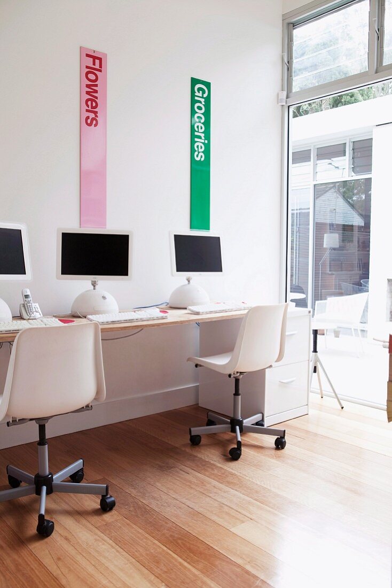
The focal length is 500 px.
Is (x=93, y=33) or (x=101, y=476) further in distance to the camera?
(x=93, y=33)

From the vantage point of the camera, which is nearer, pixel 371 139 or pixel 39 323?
pixel 39 323

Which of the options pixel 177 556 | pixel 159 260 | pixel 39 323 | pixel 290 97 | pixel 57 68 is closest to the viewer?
pixel 177 556

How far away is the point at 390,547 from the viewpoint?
2018 mm

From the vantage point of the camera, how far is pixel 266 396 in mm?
3367

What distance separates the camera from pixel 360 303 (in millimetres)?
3994

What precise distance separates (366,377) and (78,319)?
2.46 metres

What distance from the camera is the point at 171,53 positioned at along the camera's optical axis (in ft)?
11.9

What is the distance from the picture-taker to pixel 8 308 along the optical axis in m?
2.64

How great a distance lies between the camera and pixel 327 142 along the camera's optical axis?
4215 mm

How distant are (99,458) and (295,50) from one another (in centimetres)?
374

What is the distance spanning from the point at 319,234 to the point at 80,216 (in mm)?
2131

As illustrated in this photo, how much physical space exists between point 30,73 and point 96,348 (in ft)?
5.87

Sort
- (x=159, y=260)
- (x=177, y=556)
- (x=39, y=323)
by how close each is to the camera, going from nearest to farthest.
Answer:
(x=177, y=556)
(x=39, y=323)
(x=159, y=260)

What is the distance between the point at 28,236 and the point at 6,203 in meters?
0.23

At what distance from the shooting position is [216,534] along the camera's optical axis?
2102mm

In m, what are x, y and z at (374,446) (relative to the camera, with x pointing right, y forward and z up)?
(1.11, 3.09, -0.95)

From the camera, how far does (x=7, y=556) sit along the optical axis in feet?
6.36

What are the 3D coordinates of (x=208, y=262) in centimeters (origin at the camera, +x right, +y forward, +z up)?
(9, 366, 23)

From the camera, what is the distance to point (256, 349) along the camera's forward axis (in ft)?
9.57

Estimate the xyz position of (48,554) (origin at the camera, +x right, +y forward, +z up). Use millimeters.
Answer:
(-582, 1957, -1026)

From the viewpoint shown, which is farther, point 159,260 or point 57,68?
point 159,260
